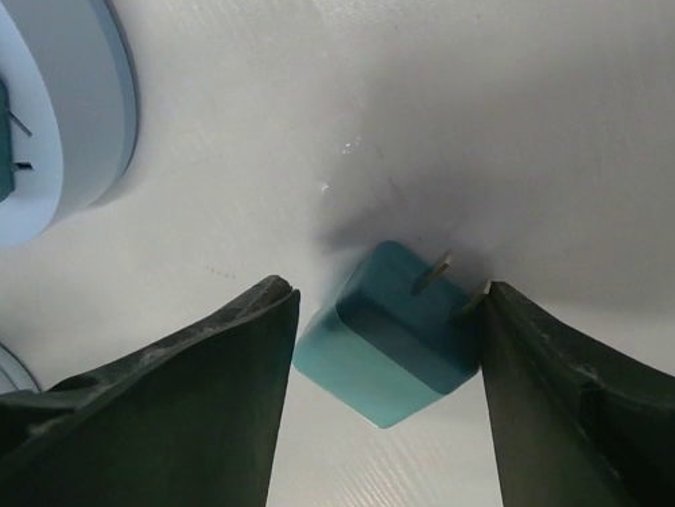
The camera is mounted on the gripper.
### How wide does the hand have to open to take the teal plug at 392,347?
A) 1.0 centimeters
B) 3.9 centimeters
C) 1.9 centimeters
B)

